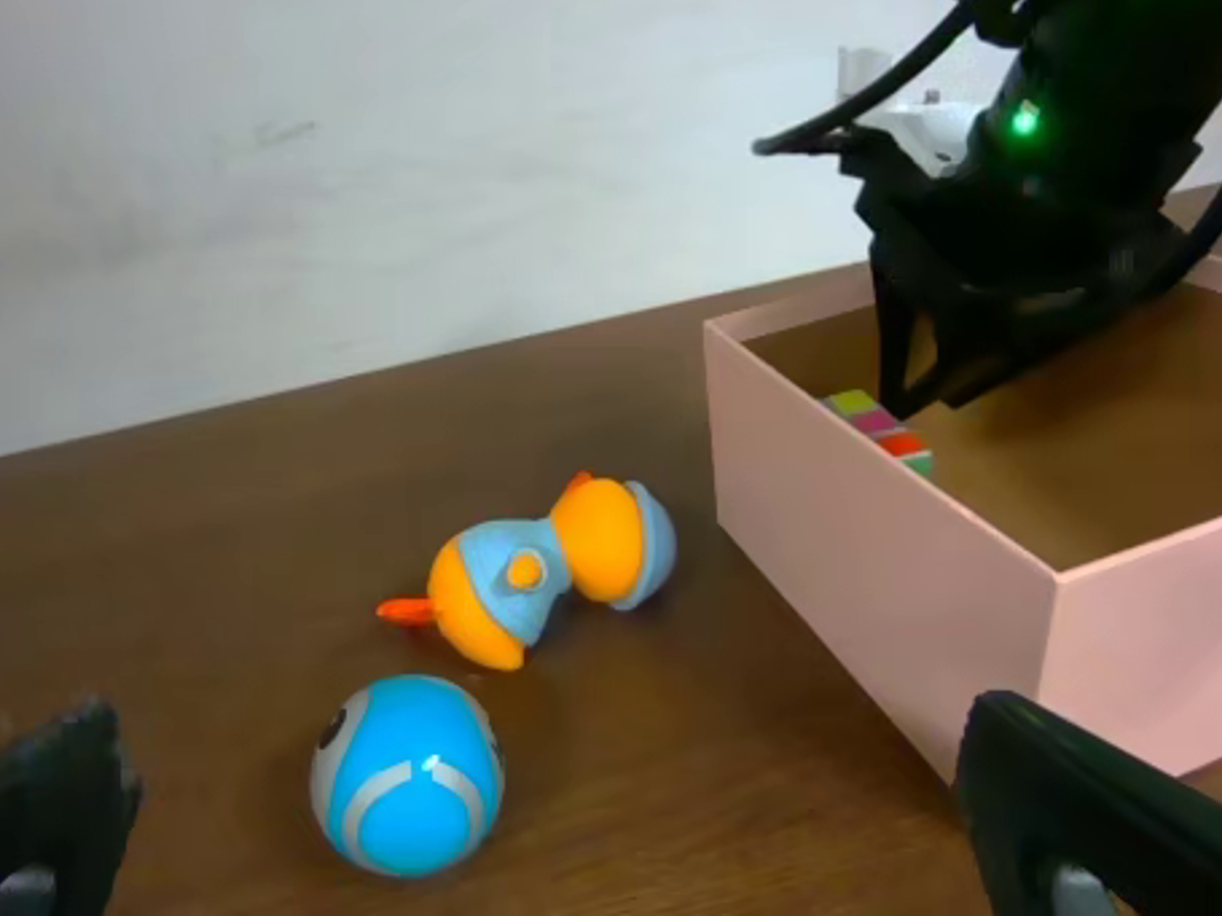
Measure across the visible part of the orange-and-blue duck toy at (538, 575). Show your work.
Actual size ≈ 9.9 cm
Endpoints: (440, 627), (661, 511)
Apparent size = √((661 − 440)² + (627 − 511)²) = 250 px
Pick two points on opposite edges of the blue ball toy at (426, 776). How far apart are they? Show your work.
Actual size ≈ 5.6 cm
Endpoints: (312, 776), (500, 776)
Apparent size = 500 − 312 = 188 px
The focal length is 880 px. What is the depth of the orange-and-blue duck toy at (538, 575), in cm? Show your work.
Distance = focal length × actual size ÷ apparent size = 880 × 9.9 ÷ 250 = 34.8 cm
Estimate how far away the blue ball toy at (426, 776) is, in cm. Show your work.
Distance = focal length × actual size ÷ apparent size = 880 × 5.6 ÷ 188 = 26.2 cm
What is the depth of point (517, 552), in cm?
33.2
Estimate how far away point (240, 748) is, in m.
0.337
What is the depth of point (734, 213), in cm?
62.3
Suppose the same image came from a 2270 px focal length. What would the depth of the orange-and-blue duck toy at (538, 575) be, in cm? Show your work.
Distance = focal length × actual size ÷ apparent size = 2270 × 9.9 ÷ 250 = 89.9 cm
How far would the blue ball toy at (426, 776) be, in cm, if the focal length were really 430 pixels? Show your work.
Distance = focal length × actual size ÷ apparent size = 430 × 5.6 ÷ 188 = 12.8 cm
